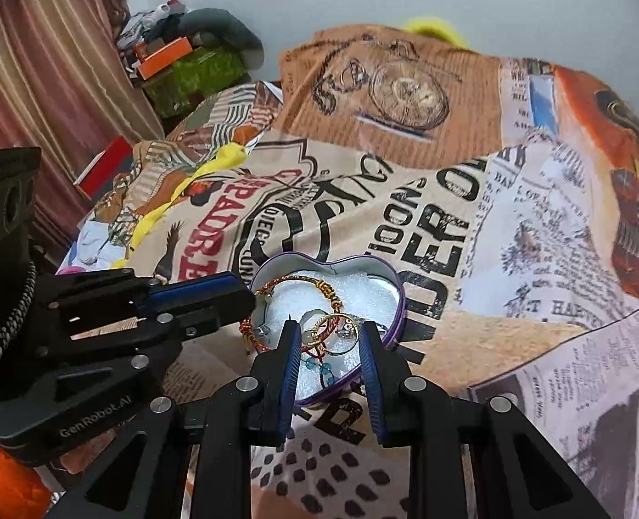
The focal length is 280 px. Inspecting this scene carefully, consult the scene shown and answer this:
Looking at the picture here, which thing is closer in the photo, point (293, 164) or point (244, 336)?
point (244, 336)

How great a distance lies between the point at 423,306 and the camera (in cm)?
18.0

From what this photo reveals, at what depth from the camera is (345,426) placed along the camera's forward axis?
14.5 centimetres

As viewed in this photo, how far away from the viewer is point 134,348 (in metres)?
0.092

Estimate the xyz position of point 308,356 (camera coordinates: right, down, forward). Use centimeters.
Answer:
(-0.7, 5.8, 16.3)

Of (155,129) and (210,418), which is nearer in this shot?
(210,418)

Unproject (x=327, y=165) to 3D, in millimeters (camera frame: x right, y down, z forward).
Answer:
(11, -129, 376)

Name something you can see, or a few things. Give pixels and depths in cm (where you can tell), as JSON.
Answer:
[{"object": "red-and-gold braided bracelet", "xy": [289, 281]}, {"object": "purple heart-shaped tin", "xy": [362, 263], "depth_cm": 17.8}, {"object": "striped curtain", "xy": [36, 72]}, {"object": "gold ring", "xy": [340, 351]}, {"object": "newspaper-print cloth", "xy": [541, 242], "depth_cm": 16.4}]

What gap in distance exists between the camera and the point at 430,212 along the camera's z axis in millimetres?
211

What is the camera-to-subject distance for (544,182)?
0.203 metres

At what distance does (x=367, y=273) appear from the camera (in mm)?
180

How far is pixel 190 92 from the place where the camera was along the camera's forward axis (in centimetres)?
112.4

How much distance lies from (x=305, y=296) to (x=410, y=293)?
7.2 centimetres

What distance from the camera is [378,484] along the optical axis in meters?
0.099

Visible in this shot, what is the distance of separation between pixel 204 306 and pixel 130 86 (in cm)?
178.7

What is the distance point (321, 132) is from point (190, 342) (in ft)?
1.067

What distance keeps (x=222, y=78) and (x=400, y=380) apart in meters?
1.639

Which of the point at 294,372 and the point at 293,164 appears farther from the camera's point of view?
the point at 293,164
